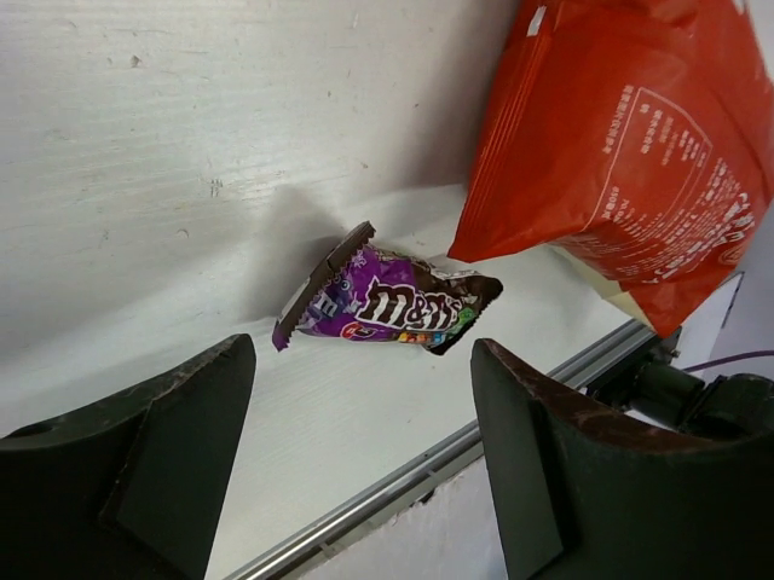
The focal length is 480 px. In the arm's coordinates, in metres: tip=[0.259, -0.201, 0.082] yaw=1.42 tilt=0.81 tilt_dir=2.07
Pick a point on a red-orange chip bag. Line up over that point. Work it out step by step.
Red-orange chip bag: pixel (627, 145)
Where the gripper would land: (263, 283)
Error right in the picture ≈ 0.117 m
Error up in the picture ≈ 0.054 m
Picture right, in the arm's axes = (cos(yaw), sin(yaw)) = (cos(1.42), sin(1.42)) = (0.150, 0.989)
Picture up, in the arm's axes = (-sin(yaw), cos(yaw)) = (-0.989, 0.150)
Move = error right × picture right + error up × picture up = 0.117 × (0.150, 0.989) + 0.054 × (-0.989, 0.150) = (-0.036, 0.124) m
Goal = tip + move = (0.259, -0.201) + (-0.036, 0.124) = (0.223, -0.077) m
Distance to move = √((-0.036)² + 0.124²) = 0.129 m
Lined up already (within 0.02 m)? 0.129 ≥ 0.02, so no
